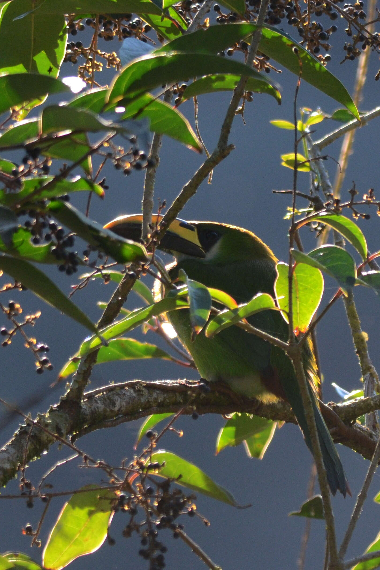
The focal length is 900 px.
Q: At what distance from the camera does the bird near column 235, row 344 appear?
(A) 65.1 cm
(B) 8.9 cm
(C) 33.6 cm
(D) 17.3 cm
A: (A)
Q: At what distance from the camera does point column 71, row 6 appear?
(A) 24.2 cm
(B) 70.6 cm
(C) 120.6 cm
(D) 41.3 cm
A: (D)
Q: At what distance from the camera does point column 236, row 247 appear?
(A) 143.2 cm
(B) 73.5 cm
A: (B)
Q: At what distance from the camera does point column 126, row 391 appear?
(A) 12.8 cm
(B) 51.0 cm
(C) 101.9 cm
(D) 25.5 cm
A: (B)
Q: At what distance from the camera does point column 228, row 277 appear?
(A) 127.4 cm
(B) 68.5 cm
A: (B)
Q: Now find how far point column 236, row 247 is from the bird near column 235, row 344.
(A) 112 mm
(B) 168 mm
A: (A)
